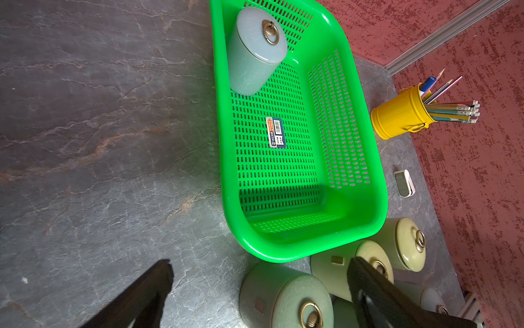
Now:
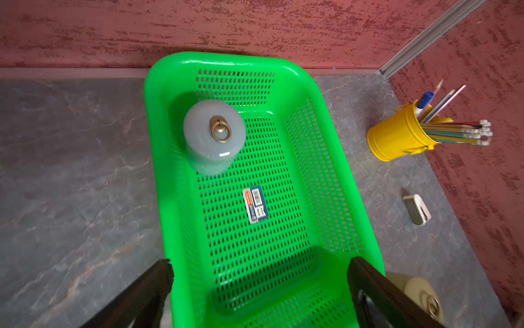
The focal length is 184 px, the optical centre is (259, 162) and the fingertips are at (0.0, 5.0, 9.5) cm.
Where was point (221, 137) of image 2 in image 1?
[270, 38]
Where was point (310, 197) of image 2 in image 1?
[323, 141]
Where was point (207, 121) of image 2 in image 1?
[260, 20]
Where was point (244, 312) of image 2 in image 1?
[258, 217]
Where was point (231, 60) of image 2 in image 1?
out of view
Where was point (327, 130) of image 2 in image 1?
[351, 76]
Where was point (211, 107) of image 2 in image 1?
[262, 13]
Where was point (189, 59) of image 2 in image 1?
out of view
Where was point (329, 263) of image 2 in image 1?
[334, 199]
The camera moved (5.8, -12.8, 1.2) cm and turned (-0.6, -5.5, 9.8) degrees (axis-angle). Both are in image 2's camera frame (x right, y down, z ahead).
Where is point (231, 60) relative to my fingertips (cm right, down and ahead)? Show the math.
Match in image 1: out of view, so can't triangulate
Depth by eye ≈ 27.5 cm
Right of the camera ≈ -4.1 cm
Down from the camera ≈ -14.3 cm
Offset = (right, down, depth) - fingertips = (-4.1, -14.3, 27.5) - (0.0, 5.0, 9.5) = (-4.1, -19.3, 18.0) cm
If I closed now, would that point be between the fingertips? no
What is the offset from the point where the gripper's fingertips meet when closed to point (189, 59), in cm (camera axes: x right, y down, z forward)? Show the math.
Match in image 1: out of view, so can't triangulate
Depth by eye ≈ 25.1 cm
Right of the camera ≈ -9.6 cm
Down from the camera ≈ -13.2 cm
Offset = (right, down, depth) - fingertips = (-9.6, -13.2, 25.1) - (0.0, 5.0, 9.5) = (-9.6, -18.2, 15.6) cm
If I closed now, would that point be between the fingertips? no
